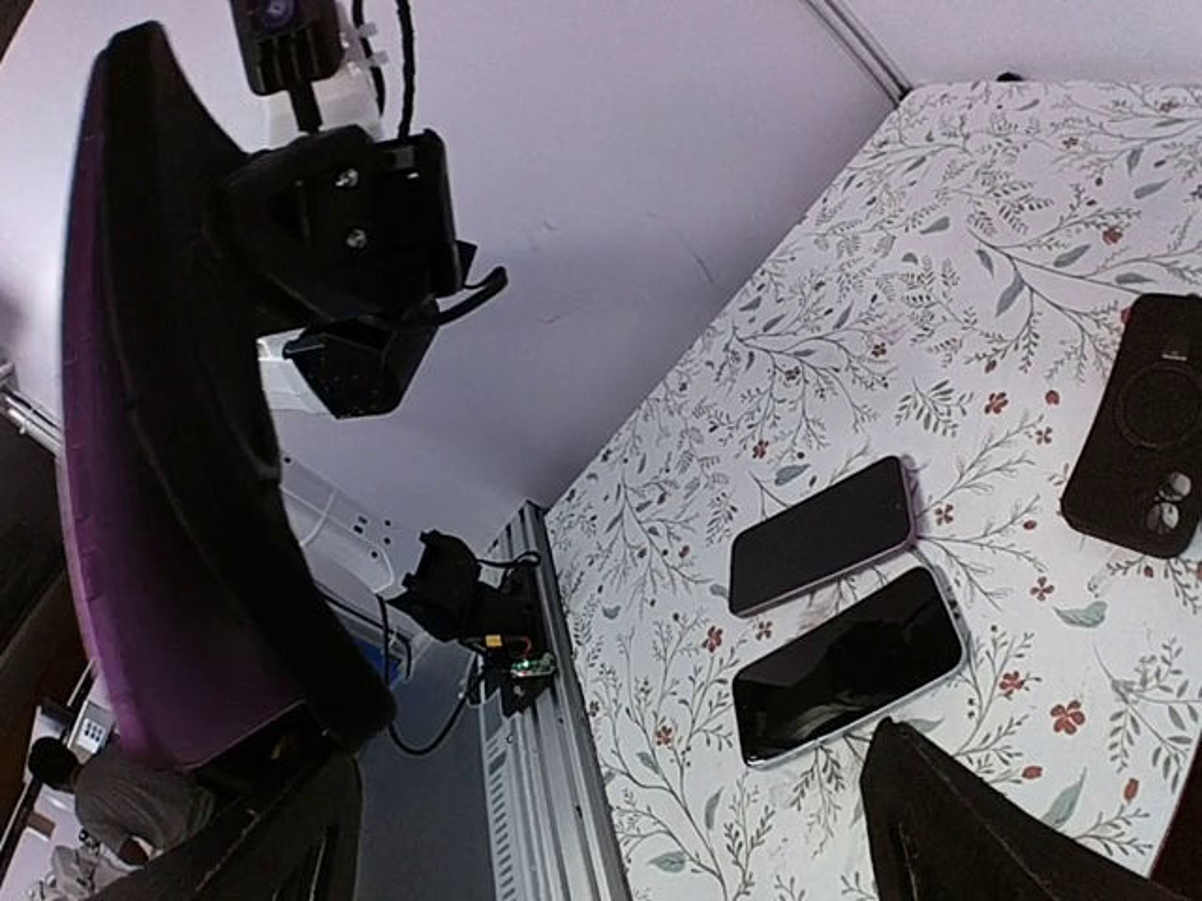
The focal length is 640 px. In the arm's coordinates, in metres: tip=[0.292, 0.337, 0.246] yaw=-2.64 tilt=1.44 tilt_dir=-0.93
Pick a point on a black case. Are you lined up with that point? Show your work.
Black case: pixel (1133, 496)
Going straight down, the gripper lands at: (1029, 868)
Error right in the picture ≈ 0.123 m
Error up in the picture ≈ 0.125 m
Picture right, in the arm's axes = (cos(yaw), sin(yaw)) = (cos(-2.64), sin(-2.64)) = (-0.877, -0.481)
Picture up, in the arm's axes = (-sin(yaw), cos(yaw)) = (0.481, -0.877)
Move = error right × picture right + error up × picture up = 0.123 × (-0.877, -0.481) + 0.125 × (0.481, -0.877) = (-0.048, -0.169) m
Goal = tip + move = (0.292, 0.337) + (-0.048, -0.169) = (0.244, 0.168) m
Distance to move = √((-0.048)² + (-0.169)²) = 0.176 m
Lined up (within 0.02 m)? 0.176 ≥ 0.02, so no
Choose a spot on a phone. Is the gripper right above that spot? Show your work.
Phone: pixel (891, 646)
Going straight down, the gripper lands at: (1029, 868)
Error right in the picture ≈ -0.026 m
Error up in the picture ≈ 0.141 m
Picture right, in the arm's axes = (cos(yaw), sin(yaw)) = (cos(-2.64), sin(-2.64)) = (-0.877, -0.481)
Picture up, in the arm's axes = (-sin(yaw), cos(yaw)) = (0.481, -0.877)
Move = error right × picture right + error up × picture up = -0.026 × (-0.877, -0.481) + 0.141 × (0.481, -0.877) = (0.091, -0.111) m
Goal = tip + move = (0.292, 0.337) + (0.091, -0.111) = (0.383, 0.226) m
Distance to move = √(0.091² + (-0.111)²) = 0.144 m
Lined up (within 0.02 m)? 0.144 ≥ 0.02, so no
